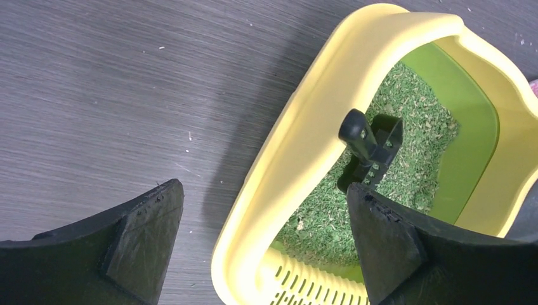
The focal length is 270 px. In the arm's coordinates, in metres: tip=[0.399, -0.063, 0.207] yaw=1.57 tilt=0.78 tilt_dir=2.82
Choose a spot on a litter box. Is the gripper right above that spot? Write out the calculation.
Litter box: at (384, 35)
Going straight down, the gripper lands at: (218, 146)
Error right in the picture ≈ 0.113 m
Error up in the picture ≈ 0.102 m
Picture right, in the arm's axes = (cos(yaw), sin(yaw)) = (cos(1.57), sin(1.57)) = (0.001, 1.000)
Picture up, in the arm's axes = (-sin(yaw), cos(yaw)) = (-1.000, 0.001)
Move = error right × picture right + error up × picture up = 0.113 × (0.001, 1.000) + 0.102 × (-1.000, 0.001) = (-0.102, 0.113) m
New position = tip + move = (0.399, -0.063) + (-0.102, 0.113) = (0.297, 0.050) m
Distance to move = √((-0.102)² + 0.113²) = 0.152 m
Lined up (within 0.02 m)? 0.152 ≥ 0.02, so no
